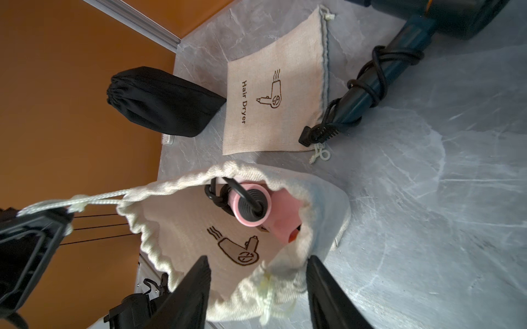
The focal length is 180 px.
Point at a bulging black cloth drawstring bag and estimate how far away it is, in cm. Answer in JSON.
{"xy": [160, 101], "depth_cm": 37.9}
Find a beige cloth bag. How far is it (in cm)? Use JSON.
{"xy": [277, 80], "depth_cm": 35.8}
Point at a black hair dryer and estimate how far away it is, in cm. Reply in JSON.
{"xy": [458, 18], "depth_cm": 17.1}
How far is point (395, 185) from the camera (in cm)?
22.3
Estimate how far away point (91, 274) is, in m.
0.599
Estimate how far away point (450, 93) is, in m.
0.201
